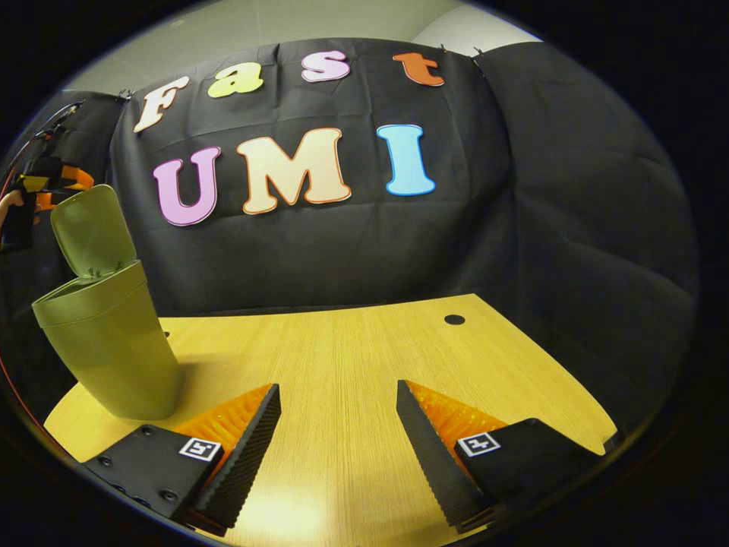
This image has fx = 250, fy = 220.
Relative to the camera, point [326, 236] sits at a depth of 767 millimeters.
The distance between the lens and the wooden table at [345, 356] is 468 millimeters.
The actual distance between the wooden table at [345, 356] and point [364, 366] is close to 52 millimeters.
The 3D distance between point [534, 356] and point [337, 371] comes to 414 millimeters.
From where the picture was taken, point [534, 356] is about 407 millimeters away.
